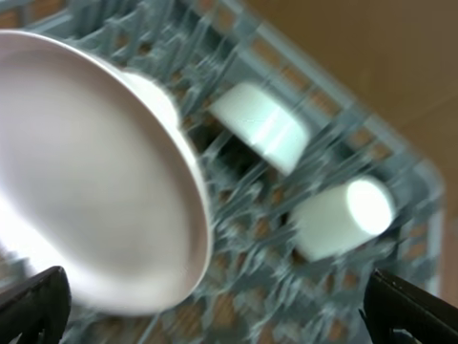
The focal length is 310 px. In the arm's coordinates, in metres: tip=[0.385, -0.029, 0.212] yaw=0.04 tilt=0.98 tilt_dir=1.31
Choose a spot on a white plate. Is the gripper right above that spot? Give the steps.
White plate: pixel (92, 223)
Spot straight below the gripper: (130, 311)
Gap right in the image: about -0.036 m
Gap up in the image: about 0.053 m
Image right, in the arm's axes = (cos(yaw), sin(yaw)) = (cos(0.04), sin(0.04)) = (0.999, 0.040)
Image up, in the arm's axes = (-sin(yaw), cos(yaw)) = (-0.040, 0.999)
Move = gap right * image right + gap up * image up = -0.036 * (0.999, 0.040) + 0.053 * (-0.040, 0.999) = (-0.038, 0.052) m
New position = tip + move = (0.385, -0.029) + (-0.038, 0.052) = (0.347, 0.023) m
Distance to move = sqrt((-0.038)^2 + 0.052^2) = 0.064 m
Lined up (within 0.02 m)? 0.064 >= 0.02, so no
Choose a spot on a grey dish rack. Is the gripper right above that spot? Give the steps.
Grey dish rack: pixel (197, 43)
Spot straight below the gripper: (130, 311)
Gap right in the image: about 0.049 m
Gap up in the image: about 0.316 m
Image right, in the arm's axes = (cos(yaw), sin(yaw)) = (cos(0.04), sin(0.04)) = (0.999, 0.040)
Image up, in the arm's axes = (-sin(yaw), cos(yaw)) = (-0.040, 0.999)
Move = gap right * image right + gap up * image up = 0.049 * (0.999, 0.040) + 0.316 * (-0.040, 0.999) = (0.036, 0.318) m
New position = tip + move = (0.385, -0.029) + (0.036, 0.318) = (0.421, 0.289) m
Distance to move = sqrt(0.036^2 + 0.318^2) = 0.320 m
Lined up (within 0.02 m)? 0.320 >= 0.02, so no
